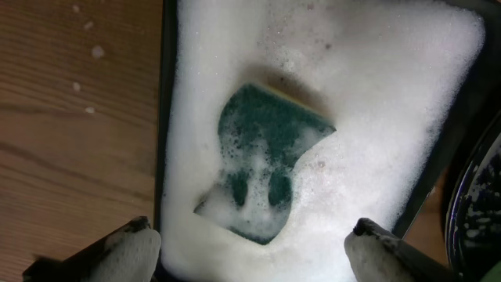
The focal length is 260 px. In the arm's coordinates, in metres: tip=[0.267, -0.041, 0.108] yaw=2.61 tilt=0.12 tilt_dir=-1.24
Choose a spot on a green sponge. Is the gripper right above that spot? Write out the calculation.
Green sponge: pixel (266, 157)
Going straight down, the gripper lands at: (263, 140)
Error right in the image: about 0.003 m
Error up in the image: about -0.013 m
Image right, in the arm's axes = (cos(yaw), sin(yaw)) = (cos(2.61), sin(2.61)) = (-0.862, 0.507)
Image up, in the arm's axes = (-sin(yaw), cos(yaw)) = (-0.507, -0.862)
Move = error right * image right + error up * image up = 0.003 * (-0.862, 0.507) + (-0.013) * (-0.507, -0.862) = (0.004, 0.013) m
Goal = tip + move = (0.267, -0.041) + (0.004, 0.013) = (0.271, -0.028) m
Length of the move = sqrt(0.004^2 + 0.013^2) = 0.014 m
Lined up (within 0.02 m)? 0.014 < 0.02, so yes
